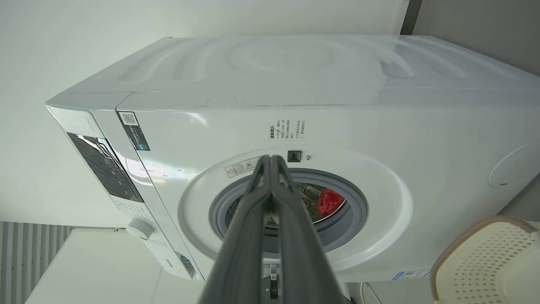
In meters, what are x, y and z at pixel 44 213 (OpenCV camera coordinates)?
(-1.439, 0.409, 1.269)

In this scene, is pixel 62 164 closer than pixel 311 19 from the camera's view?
No

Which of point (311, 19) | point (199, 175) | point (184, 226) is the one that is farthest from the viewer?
point (311, 19)

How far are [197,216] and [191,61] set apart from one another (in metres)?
0.326

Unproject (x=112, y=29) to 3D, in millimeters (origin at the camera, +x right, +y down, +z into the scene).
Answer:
(-536, -411, 694)

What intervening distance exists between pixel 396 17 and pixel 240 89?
2.378ft

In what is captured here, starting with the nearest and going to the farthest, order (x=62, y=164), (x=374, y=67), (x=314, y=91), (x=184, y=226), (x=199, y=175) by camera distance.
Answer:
(x=314, y=91)
(x=199, y=175)
(x=374, y=67)
(x=184, y=226)
(x=62, y=164)

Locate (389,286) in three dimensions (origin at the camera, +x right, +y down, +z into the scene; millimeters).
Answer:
(524, 593, 880)

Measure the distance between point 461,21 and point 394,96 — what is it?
507 millimetres

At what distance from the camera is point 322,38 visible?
642 millimetres

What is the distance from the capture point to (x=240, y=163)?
355 millimetres

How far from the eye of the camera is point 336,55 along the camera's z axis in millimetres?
465

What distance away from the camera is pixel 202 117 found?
0.278 meters

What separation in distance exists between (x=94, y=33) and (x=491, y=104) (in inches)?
41.80

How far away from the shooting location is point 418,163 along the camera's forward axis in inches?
13.00

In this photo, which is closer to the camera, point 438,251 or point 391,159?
point 391,159

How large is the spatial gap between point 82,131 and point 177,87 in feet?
0.513

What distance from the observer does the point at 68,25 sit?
67.7 cm

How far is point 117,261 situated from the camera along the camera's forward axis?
124.1 centimetres

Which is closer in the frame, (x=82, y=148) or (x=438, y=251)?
(x=82, y=148)

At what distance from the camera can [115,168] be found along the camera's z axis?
350mm

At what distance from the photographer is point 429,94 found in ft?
0.954

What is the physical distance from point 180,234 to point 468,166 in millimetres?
575
